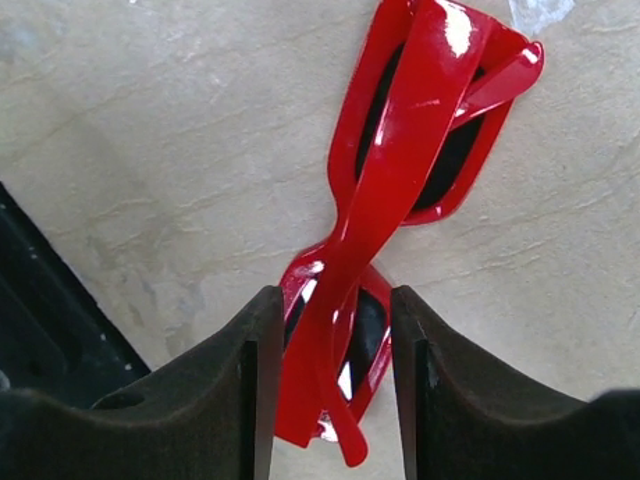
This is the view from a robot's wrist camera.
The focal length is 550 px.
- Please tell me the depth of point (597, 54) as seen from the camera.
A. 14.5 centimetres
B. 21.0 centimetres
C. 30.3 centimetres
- A.
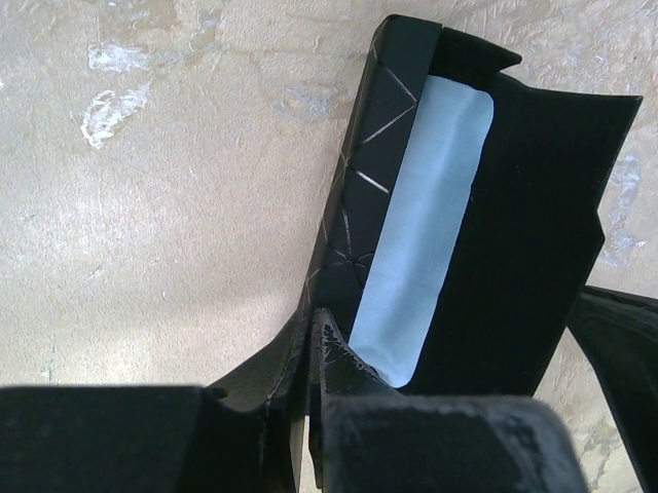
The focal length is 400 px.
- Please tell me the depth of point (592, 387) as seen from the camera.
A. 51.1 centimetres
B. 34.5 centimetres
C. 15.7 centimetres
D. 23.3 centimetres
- D.
